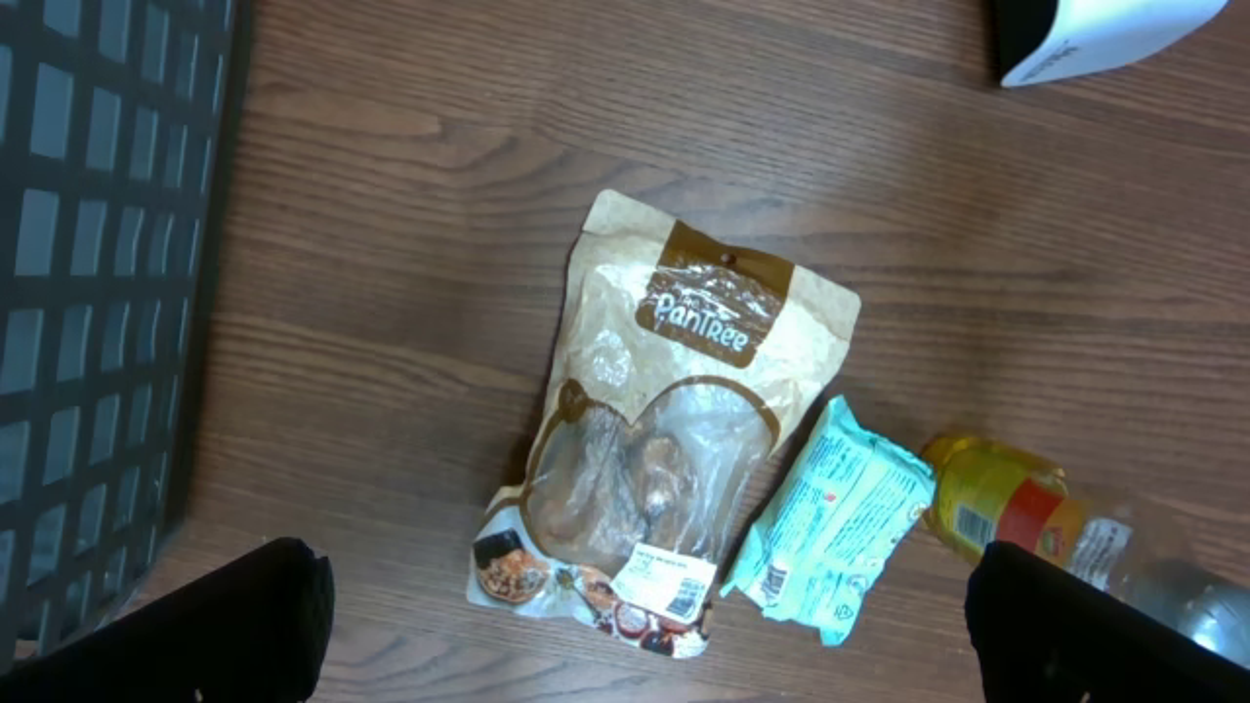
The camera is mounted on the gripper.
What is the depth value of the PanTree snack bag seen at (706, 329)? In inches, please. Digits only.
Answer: 13.0
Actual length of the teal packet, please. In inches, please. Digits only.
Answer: 4.6
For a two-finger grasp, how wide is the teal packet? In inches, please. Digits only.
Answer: 2.8
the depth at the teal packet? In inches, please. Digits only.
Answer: 13.2
